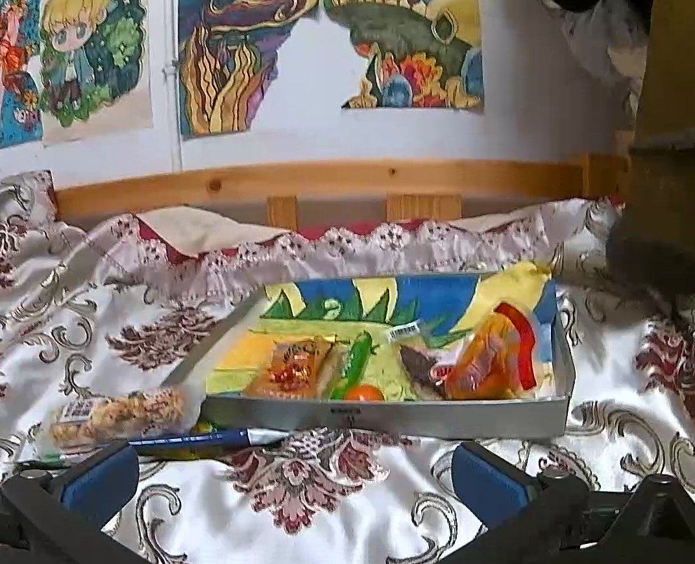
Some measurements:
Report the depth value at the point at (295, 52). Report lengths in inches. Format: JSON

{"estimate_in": 29.7}

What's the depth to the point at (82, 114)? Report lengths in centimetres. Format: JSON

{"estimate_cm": 79.5}

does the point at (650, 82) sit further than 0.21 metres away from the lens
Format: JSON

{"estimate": true}

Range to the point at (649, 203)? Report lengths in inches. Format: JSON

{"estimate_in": 13.7}

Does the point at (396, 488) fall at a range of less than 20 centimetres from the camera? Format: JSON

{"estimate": false}

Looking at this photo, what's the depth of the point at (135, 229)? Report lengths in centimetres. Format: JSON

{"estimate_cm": 67.1}

